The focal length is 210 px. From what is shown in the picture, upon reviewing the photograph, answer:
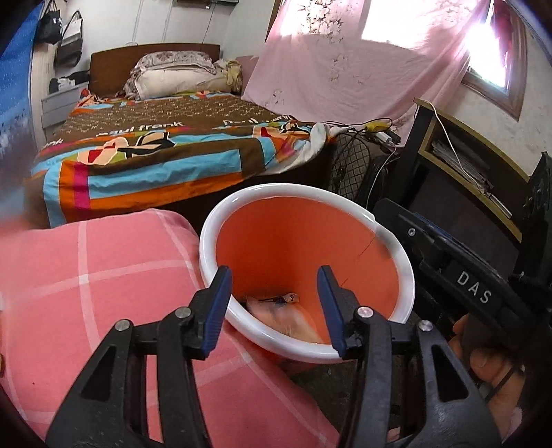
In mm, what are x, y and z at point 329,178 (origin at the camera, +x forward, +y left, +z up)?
(758, -212, 153)

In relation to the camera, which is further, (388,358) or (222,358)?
(222,358)

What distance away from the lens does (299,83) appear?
1.137 meters

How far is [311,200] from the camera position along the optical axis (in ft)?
1.148

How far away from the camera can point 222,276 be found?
0.340ft

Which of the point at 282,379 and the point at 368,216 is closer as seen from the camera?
the point at 282,379

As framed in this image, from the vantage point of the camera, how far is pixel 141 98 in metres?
1.180

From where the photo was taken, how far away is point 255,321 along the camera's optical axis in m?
0.157

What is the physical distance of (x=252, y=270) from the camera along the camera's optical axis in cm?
40.1

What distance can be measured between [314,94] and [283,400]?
1.333 meters

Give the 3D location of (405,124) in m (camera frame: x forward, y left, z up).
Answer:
(0.721, -0.583, 0.414)

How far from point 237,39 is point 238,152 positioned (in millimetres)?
2006

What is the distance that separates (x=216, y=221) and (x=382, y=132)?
0.739 metres

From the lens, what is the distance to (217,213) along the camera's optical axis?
0.843 feet

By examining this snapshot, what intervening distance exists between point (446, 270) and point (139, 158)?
1.810 feet

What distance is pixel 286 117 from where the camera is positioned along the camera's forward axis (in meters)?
1.026

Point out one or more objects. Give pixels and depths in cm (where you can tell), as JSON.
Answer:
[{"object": "bed", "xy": [155, 152], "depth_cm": 44.2}, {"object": "pink checked cushion", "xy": [86, 293]}, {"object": "pale crumpled wrapper", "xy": [283, 312], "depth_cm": 45.3}, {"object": "pink curtain", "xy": [345, 62], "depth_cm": 87.0}]

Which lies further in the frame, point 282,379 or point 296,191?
point 296,191
